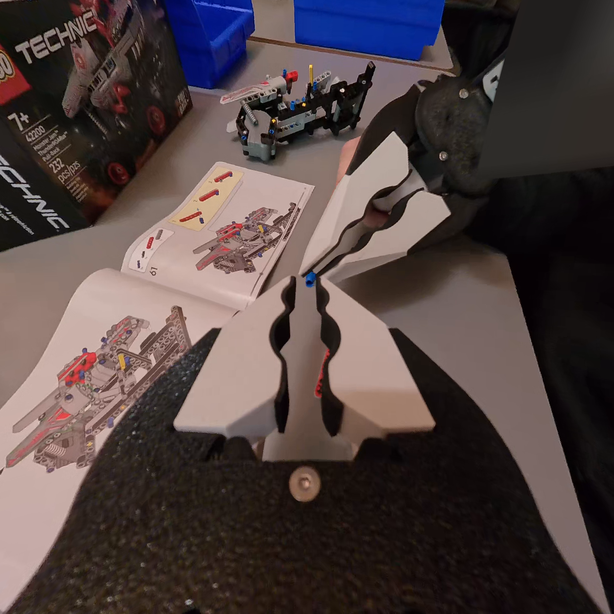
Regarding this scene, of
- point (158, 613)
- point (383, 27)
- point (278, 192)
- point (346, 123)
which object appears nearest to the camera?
point (158, 613)

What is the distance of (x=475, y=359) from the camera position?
0.720ft

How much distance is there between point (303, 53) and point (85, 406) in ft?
2.277

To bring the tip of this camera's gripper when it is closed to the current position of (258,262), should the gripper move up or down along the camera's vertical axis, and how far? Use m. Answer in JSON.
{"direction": "up", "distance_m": 0.028}

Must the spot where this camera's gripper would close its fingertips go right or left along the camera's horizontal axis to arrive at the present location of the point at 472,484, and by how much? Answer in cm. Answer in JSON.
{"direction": "right", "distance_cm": 3.4}

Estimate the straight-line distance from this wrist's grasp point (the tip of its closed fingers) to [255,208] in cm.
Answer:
17.9

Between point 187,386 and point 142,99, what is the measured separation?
1.215ft

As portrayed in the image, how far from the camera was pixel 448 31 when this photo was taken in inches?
32.85

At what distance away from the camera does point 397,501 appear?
48mm

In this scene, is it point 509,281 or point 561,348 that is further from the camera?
point 509,281

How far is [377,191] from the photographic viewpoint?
15.5 centimetres

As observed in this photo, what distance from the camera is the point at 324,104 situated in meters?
0.326

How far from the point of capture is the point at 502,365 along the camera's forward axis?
0.218 metres

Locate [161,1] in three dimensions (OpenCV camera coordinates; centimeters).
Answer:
(-16.7, -35.0, 29.5)

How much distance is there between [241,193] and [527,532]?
0.331 meters

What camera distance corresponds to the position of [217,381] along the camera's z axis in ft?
0.247

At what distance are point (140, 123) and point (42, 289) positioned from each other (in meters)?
0.213

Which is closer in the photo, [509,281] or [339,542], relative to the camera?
[339,542]

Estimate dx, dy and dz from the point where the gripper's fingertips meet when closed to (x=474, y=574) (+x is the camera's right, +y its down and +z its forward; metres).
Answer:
(0.026, 0.056, -0.113)

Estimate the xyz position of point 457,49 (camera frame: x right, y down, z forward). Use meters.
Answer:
(0.511, -0.877, 0.876)

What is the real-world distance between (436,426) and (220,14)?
2.407 feet

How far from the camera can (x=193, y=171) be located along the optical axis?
1.038 ft

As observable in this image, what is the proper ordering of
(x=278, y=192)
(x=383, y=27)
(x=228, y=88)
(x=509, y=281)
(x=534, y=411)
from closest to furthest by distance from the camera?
(x=534, y=411) < (x=509, y=281) < (x=278, y=192) < (x=228, y=88) < (x=383, y=27)

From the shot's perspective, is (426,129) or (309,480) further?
(426,129)

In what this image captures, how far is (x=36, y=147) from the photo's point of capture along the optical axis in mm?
201

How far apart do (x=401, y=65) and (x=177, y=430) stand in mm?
737

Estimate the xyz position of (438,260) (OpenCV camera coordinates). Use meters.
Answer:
(0.139, -0.050, 0.273)
